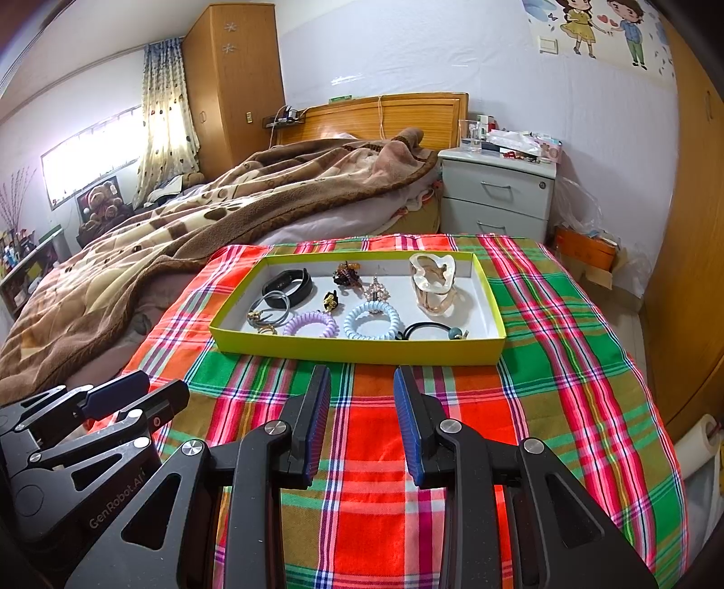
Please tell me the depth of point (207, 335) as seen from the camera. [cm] That's 28.9 cm.
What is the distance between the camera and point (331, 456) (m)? Somewhere near 0.174 m.
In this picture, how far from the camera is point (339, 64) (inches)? That's 51.1 in.
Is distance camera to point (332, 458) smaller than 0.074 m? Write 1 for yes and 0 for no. 0
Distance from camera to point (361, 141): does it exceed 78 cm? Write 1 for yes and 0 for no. 1
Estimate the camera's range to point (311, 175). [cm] 104.2 cm from the camera.
